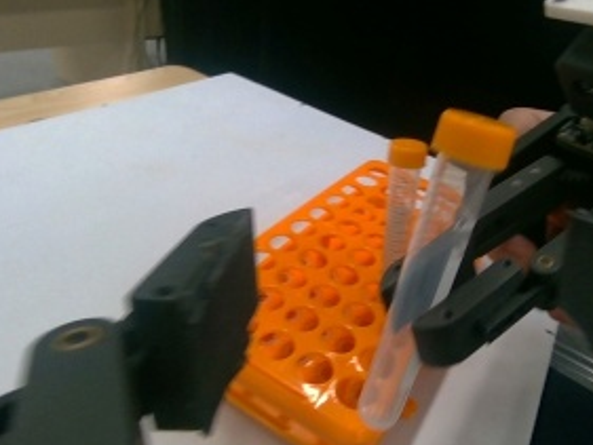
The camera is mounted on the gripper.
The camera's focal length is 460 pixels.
- What's the grasp width for the orange cap at (475, 140)?
- about 0.5in
- Tell me how long the orange cap at (475, 140) is, end to end.
- about 0.8in
